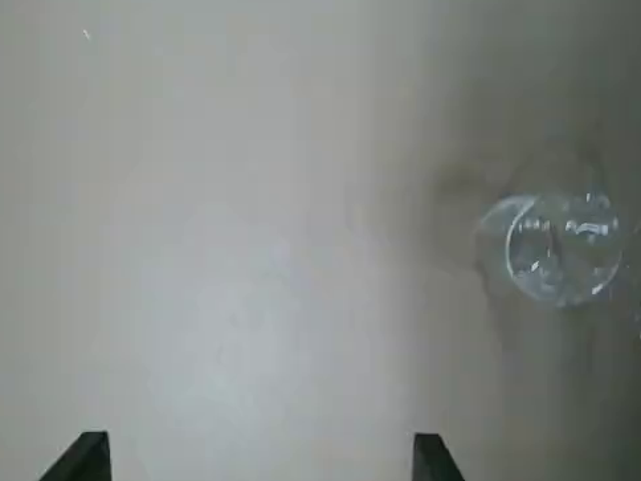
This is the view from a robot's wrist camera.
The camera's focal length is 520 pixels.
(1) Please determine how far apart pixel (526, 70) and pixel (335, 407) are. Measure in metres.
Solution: They're about 0.410 metres apart.
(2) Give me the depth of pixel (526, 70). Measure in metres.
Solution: Pixel (526, 70) sits about 0.548 metres away.
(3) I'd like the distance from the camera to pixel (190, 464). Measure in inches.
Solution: It's about 22.7 inches away.
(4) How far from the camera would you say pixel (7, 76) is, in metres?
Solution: Close to 0.562 metres.
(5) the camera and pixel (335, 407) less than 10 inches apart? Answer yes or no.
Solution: no
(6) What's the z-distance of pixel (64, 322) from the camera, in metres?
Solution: 0.573 metres or so.
